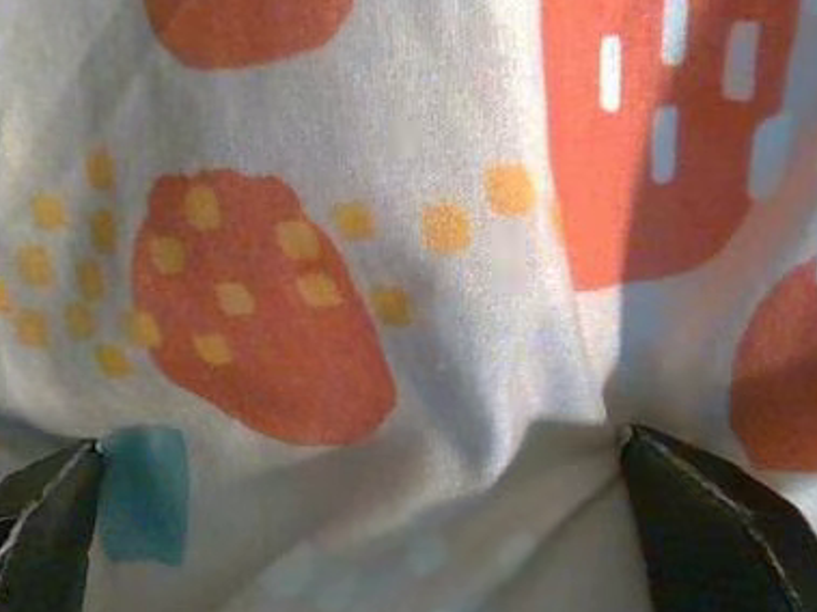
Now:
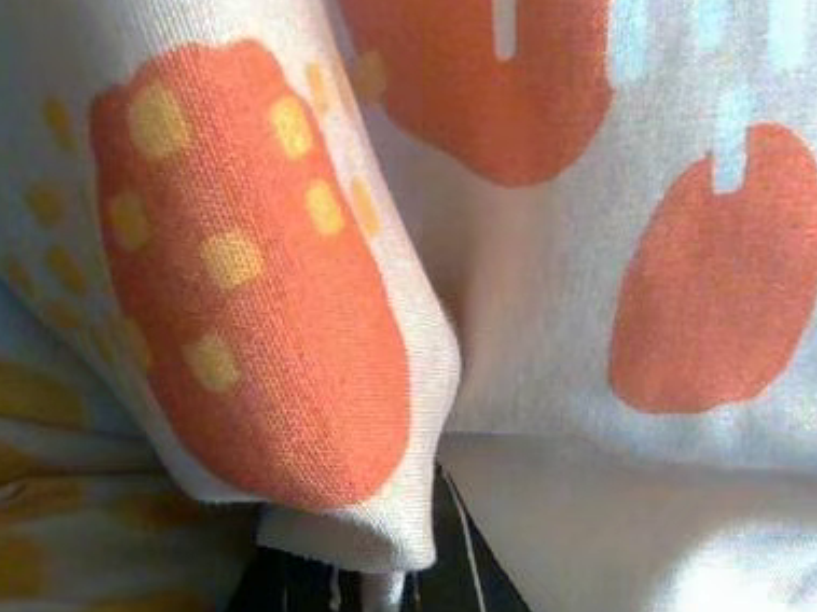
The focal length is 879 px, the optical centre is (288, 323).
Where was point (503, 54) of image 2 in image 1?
moved
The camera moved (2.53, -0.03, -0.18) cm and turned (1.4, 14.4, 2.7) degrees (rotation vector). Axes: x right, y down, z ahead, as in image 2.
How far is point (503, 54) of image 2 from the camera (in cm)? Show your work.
In image 1: it moved, so can't triangulate
Depth ≈ 6.6 cm
